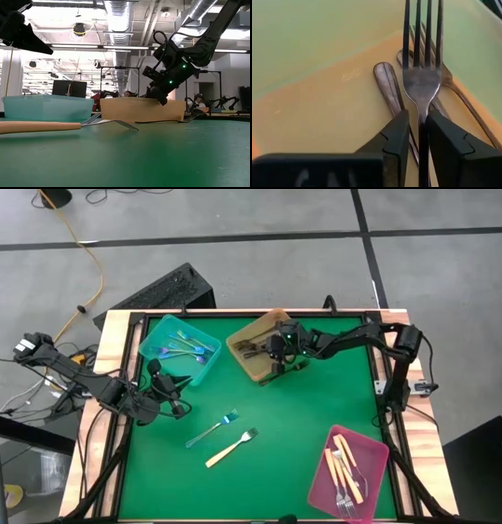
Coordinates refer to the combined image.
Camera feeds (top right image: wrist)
What lateral and vertical jog brings the TCP onto the line toward the dark grey fork located at (422, 69) (centimeters)?
0.2 cm to the right, 2.8 cm up
